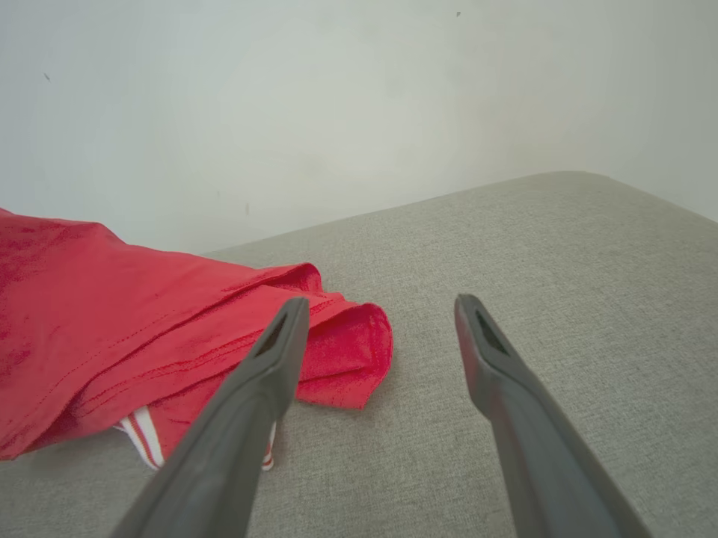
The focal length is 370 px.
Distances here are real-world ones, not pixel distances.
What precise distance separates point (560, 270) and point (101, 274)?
321 mm

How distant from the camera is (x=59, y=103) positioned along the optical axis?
0.549 m

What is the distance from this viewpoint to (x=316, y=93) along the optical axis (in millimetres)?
555

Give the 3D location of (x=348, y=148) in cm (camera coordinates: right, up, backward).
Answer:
(-1.5, 18.6, -58.7)

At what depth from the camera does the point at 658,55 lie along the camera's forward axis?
0.538 meters

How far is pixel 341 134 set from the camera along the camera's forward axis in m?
0.578

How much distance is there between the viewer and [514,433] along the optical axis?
68 millimetres

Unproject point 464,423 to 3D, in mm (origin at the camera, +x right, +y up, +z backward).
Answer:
(55, -80, -181)

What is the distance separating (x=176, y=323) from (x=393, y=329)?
13.2 centimetres

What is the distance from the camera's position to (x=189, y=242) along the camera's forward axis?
63.9cm

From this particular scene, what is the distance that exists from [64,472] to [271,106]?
494 mm

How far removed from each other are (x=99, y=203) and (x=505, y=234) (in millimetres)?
603

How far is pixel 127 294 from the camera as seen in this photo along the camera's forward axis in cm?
24.4

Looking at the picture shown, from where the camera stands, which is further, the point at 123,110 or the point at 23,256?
the point at 123,110

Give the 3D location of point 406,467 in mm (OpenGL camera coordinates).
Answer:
(23, -97, -171)

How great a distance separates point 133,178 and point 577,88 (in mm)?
694

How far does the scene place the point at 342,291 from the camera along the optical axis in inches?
11.91

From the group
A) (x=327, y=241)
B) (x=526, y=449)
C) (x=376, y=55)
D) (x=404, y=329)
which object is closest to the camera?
(x=526, y=449)

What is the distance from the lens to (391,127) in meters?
0.575

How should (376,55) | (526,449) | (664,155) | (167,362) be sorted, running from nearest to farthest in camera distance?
(526,449) < (167,362) < (376,55) < (664,155)

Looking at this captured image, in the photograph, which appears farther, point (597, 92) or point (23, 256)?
point (597, 92)

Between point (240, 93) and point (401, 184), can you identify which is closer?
point (240, 93)

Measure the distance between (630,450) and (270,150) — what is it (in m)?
0.569
